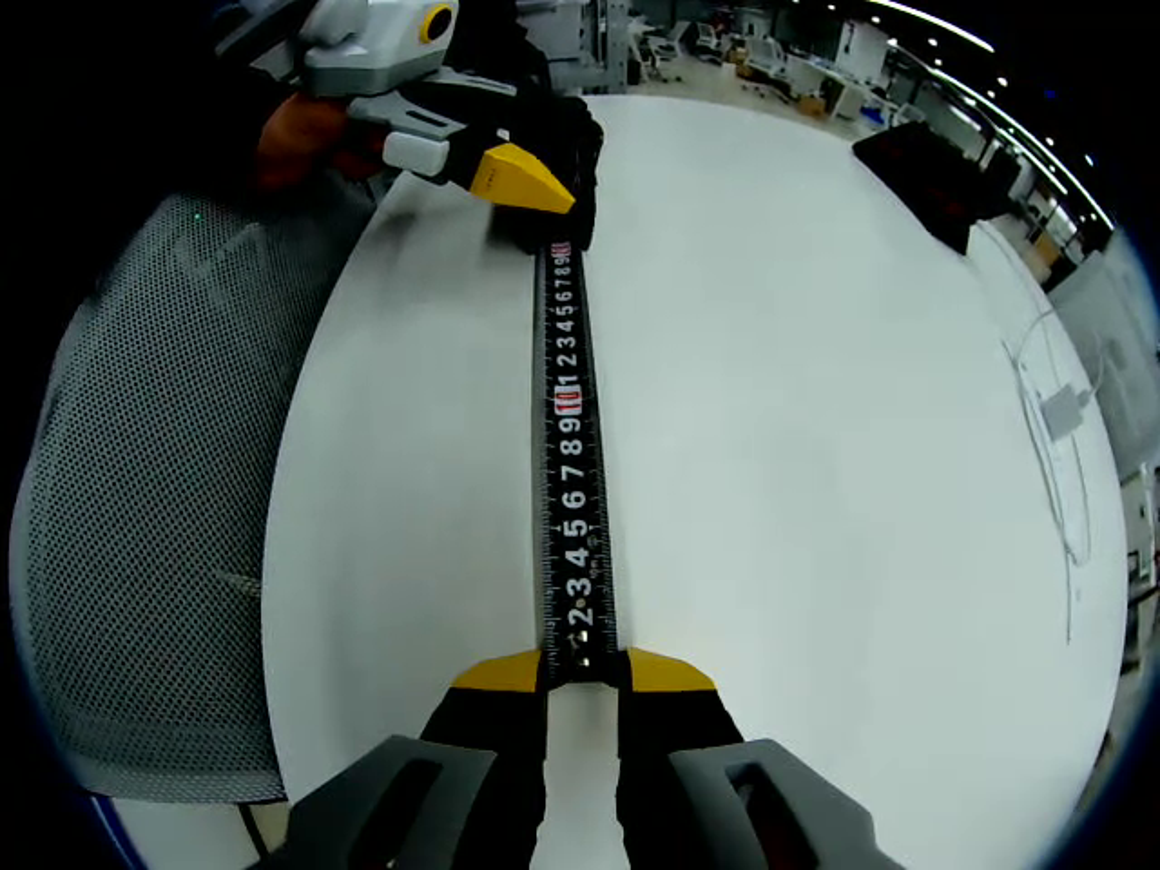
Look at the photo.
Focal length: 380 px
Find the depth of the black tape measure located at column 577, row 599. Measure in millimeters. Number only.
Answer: 112
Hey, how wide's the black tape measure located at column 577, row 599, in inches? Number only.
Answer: 0.8
